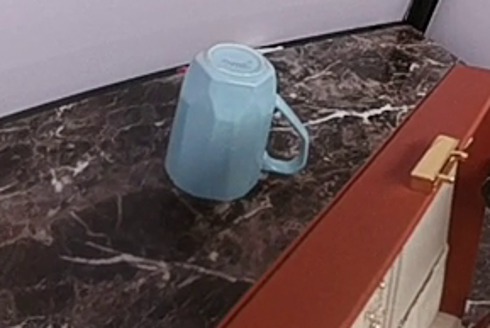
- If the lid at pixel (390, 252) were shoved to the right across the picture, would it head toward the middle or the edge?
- the edge
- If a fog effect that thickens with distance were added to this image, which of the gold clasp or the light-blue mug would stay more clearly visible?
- the gold clasp
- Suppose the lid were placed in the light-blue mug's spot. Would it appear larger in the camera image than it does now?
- no
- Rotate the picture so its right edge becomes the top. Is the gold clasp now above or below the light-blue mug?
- above
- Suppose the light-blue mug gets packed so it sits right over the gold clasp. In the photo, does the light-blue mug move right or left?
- right
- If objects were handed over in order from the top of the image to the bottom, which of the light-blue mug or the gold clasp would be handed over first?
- the light-blue mug
